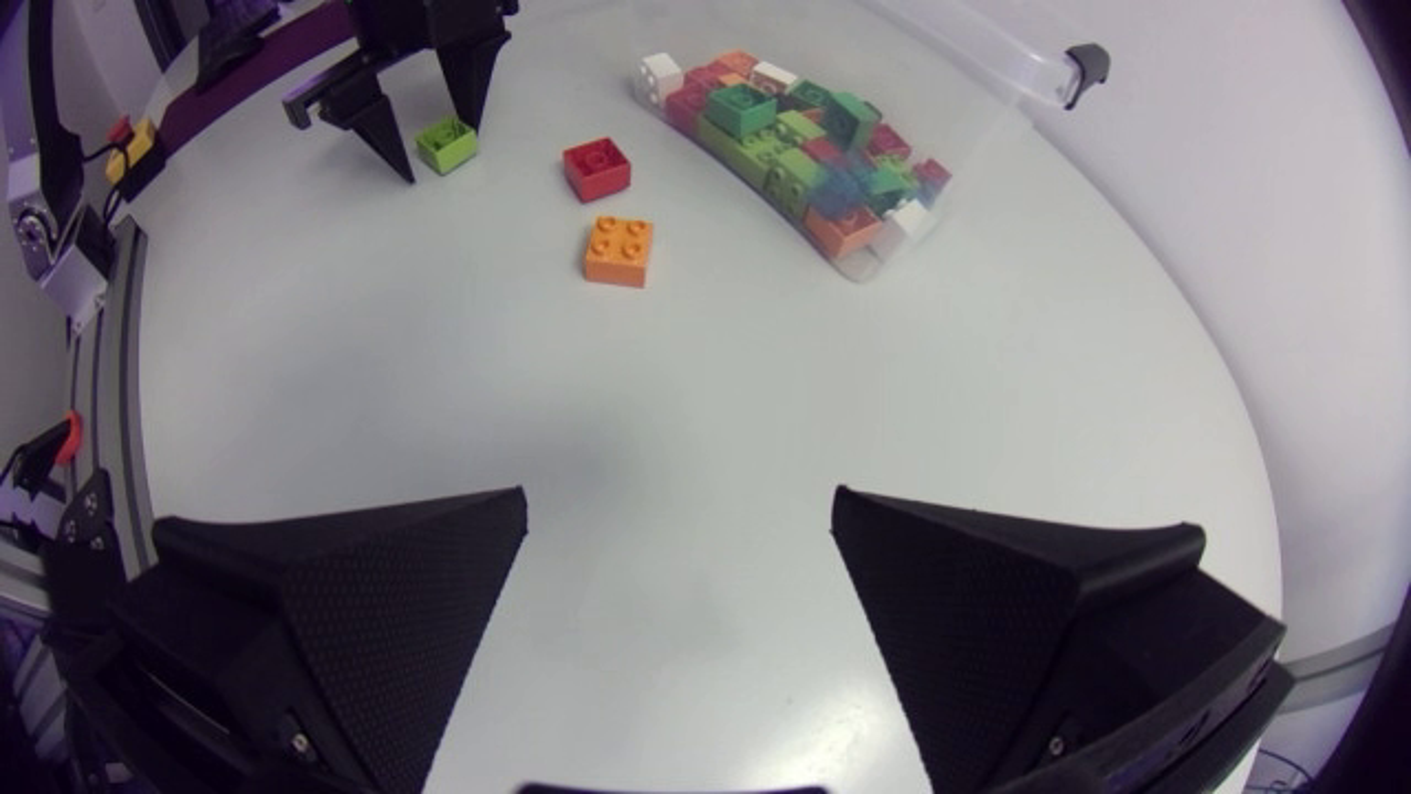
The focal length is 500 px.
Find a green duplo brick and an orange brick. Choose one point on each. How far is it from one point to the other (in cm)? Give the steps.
Green duplo brick: pixel (741, 111), depth: about 26.5 cm
Orange brick: pixel (620, 239), depth: about 25.6 cm
Gap across the image: about 10.7 cm
Depth gap = 26.5 - 25.6 = 0.9 cm
Total distance = sqrt(gap across the image^2 + depth gap^2) = sqrt(10.7^2 + 0.9^2) = 10.7 cm
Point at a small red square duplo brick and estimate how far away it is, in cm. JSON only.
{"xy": [596, 164], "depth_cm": 28.9}
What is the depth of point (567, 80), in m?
0.353
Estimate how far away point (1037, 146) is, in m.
0.420
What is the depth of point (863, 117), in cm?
19.9
